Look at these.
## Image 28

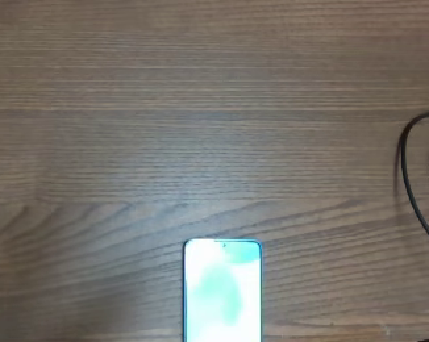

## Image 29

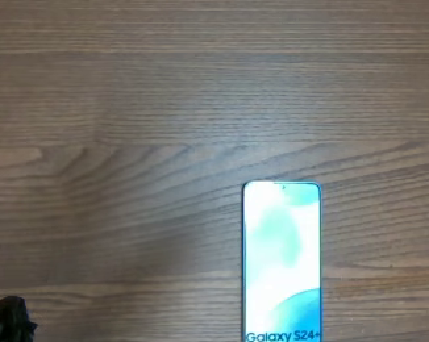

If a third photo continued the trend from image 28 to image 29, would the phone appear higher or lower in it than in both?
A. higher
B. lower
A
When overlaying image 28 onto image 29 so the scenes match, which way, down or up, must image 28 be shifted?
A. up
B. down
A
